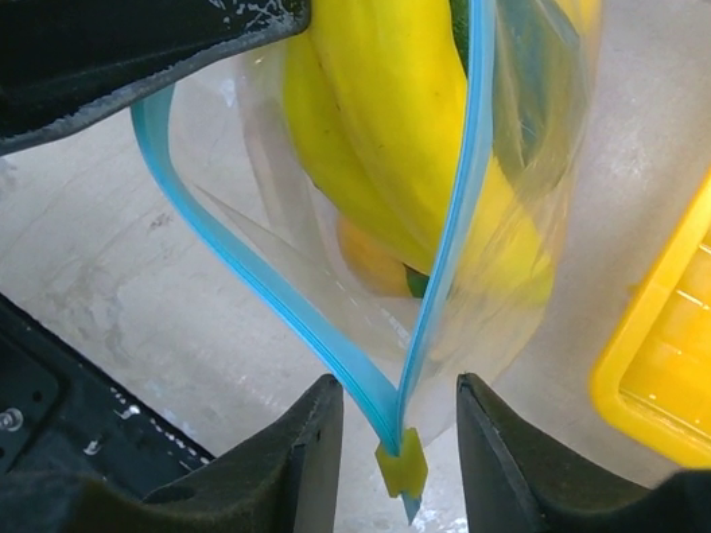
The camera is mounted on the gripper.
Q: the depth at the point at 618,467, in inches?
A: 11.6
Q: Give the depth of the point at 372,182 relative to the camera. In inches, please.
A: 6.4
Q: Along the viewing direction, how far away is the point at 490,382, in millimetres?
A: 297
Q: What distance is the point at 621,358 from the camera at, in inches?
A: 9.6
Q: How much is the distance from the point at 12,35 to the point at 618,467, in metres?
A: 0.310
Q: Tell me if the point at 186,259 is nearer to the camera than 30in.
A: Yes
